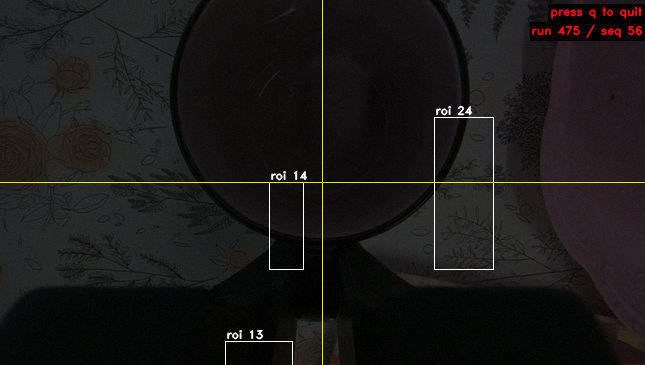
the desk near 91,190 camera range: 17.9 centimetres
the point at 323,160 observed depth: 14.8 centimetres
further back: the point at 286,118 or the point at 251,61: The point at 286,118
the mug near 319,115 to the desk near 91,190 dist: 13.6 centimetres
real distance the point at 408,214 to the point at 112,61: 17.5 centimetres
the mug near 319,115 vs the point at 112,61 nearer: The mug near 319,115
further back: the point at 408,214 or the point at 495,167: The point at 495,167
